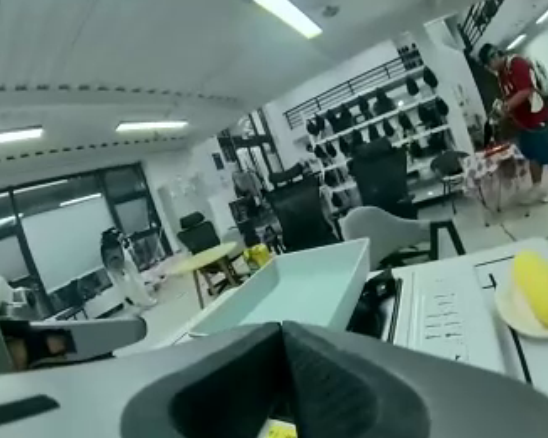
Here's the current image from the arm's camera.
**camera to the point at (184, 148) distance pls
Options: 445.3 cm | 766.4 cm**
445.3 cm

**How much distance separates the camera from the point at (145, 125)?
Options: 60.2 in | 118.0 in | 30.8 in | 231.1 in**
118.0 in

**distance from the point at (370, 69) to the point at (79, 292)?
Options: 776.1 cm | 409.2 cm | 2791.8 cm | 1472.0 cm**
776.1 cm

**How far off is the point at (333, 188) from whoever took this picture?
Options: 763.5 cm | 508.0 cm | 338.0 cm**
338.0 cm

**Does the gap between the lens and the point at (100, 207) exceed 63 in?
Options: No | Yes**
Yes

